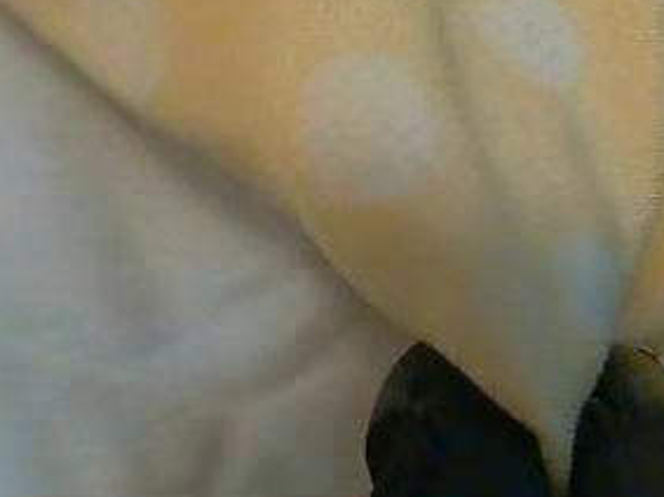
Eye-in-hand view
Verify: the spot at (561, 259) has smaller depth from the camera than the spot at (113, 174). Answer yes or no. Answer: Yes.
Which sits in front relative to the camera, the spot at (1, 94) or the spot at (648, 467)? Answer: The spot at (648, 467).
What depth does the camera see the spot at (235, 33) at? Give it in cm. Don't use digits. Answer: Seven centimetres.
